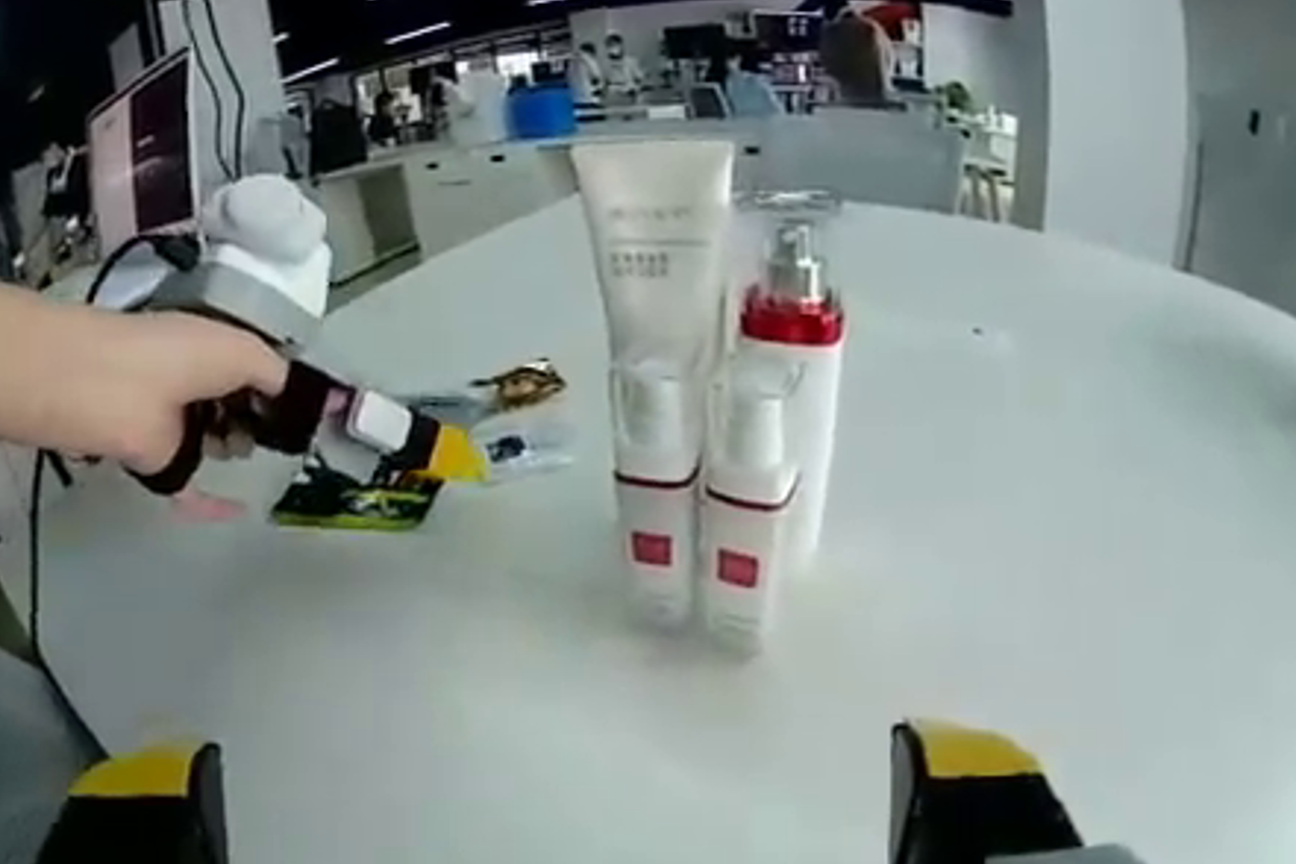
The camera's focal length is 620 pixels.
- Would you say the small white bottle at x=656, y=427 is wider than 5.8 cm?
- no
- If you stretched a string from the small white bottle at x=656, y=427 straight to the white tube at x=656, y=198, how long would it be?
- 8.5 cm
